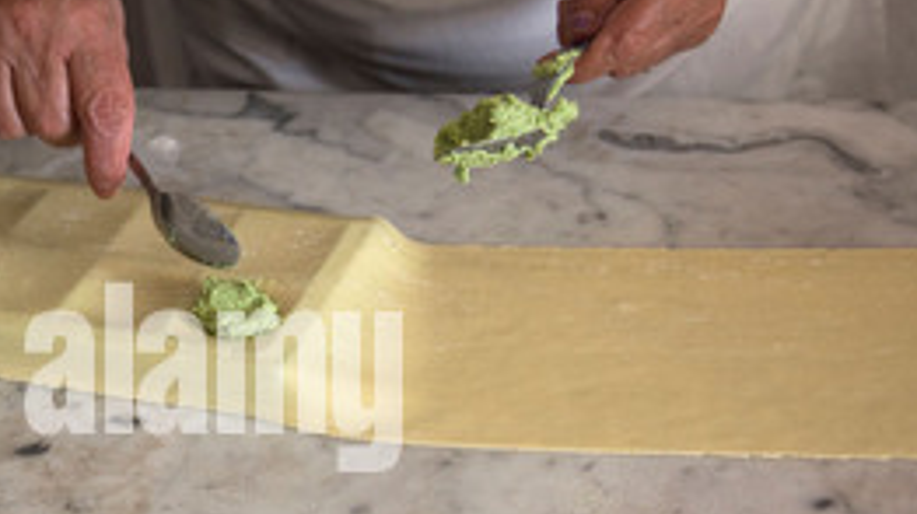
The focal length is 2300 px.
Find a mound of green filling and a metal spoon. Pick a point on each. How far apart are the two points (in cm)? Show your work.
Mound of green filling: pixel (509, 124), depth ≈ 100.1 cm
Metal spoon: pixel (537, 99), depth ≈ 107.7 cm
Gap across the image ≈ 3.1 cm
Depth gap = 107.7 - 100.1 = 7.6 cm
Total distance = √(gap across the image² + depth gap²) = √(3.1² + 7.6²) = 8.2 cm
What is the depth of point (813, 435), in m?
0.897
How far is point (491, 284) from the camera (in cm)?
98.3
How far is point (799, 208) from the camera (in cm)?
101.5
